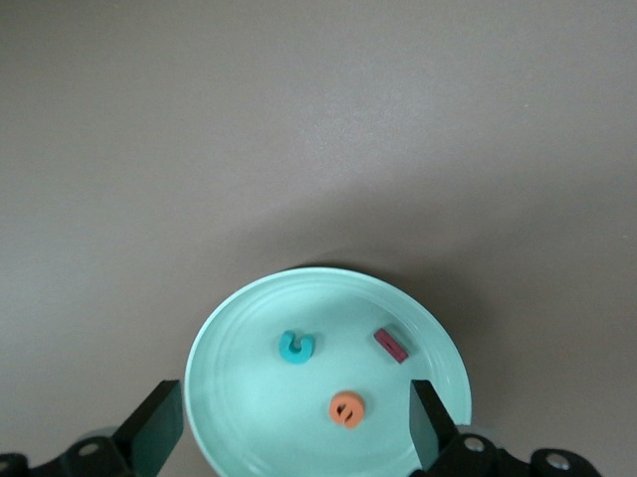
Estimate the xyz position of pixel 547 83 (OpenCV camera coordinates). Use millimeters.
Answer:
(140, -98, 236)

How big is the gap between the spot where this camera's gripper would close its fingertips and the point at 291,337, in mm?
110

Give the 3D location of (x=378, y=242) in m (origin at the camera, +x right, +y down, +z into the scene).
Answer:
(0.039, 0.000, 0.264)

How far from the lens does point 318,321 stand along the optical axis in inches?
10.72

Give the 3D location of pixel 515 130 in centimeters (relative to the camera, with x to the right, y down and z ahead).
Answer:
(12.3, -7.1, 24.3)

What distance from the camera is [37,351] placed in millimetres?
310

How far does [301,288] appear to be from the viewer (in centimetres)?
26.3

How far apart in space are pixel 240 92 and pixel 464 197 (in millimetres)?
164

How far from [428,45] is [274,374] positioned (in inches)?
9.71

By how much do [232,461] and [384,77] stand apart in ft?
0.963

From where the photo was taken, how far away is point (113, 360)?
0.996ft

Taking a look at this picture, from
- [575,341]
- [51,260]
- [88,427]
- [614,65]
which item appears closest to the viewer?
[614,65]

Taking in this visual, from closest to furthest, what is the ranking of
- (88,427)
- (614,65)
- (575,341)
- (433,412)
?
(433,412), (614,65), (575,341), (88,427)

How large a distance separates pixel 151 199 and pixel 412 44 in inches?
8.10

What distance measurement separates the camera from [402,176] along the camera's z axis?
0.837 ft

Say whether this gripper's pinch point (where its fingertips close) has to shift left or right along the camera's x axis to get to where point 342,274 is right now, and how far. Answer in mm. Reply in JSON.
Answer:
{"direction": "right", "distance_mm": 24}

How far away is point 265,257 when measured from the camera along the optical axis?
0.275 m

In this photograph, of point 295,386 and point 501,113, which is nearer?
point 501,113

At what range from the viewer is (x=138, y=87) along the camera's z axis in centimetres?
26.4

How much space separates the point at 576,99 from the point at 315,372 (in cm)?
24.8

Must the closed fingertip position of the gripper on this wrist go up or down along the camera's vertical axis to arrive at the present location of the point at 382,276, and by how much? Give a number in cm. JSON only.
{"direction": "up", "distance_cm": 3.9}

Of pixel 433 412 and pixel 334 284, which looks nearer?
pixel 433 412

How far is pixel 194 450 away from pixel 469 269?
0.257 meters

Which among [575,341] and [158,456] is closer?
[158,456]

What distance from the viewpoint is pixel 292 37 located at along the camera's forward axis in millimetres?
248

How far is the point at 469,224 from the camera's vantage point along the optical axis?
0.256 metres

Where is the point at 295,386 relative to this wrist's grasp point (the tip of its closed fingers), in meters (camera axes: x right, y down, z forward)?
(-0.009, 0.043, 0.118)
